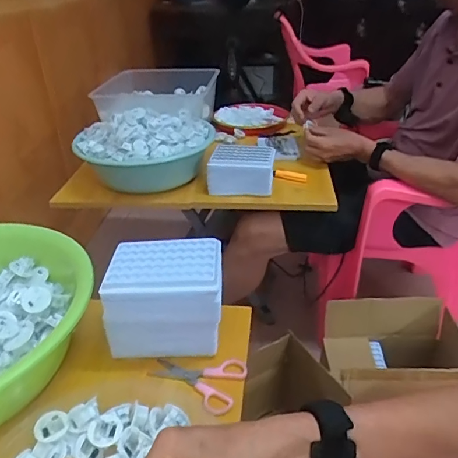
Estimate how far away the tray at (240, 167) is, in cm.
90.0
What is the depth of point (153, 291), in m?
0.496
